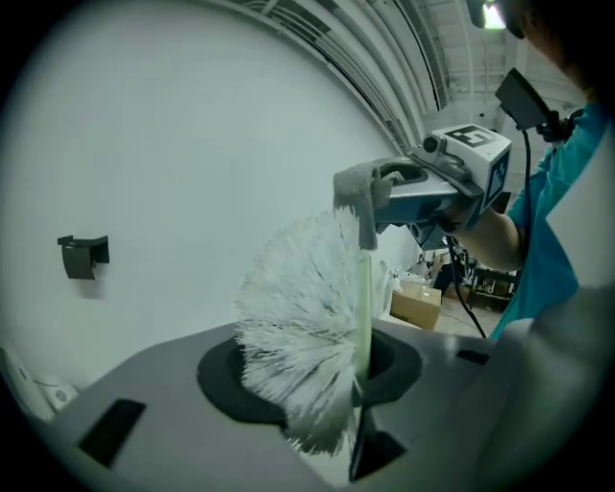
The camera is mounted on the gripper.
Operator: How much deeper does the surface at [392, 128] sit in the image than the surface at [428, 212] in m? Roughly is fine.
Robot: 1.29 m
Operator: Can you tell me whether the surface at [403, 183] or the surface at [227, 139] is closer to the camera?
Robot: the surface at [403, 183]
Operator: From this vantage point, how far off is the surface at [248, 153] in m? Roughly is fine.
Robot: 0.57 m
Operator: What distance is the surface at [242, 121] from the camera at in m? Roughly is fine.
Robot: 0.51 m
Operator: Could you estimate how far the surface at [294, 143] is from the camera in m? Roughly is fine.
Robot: 0.71 m
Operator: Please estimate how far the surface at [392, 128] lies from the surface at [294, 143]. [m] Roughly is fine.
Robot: 1.65 m
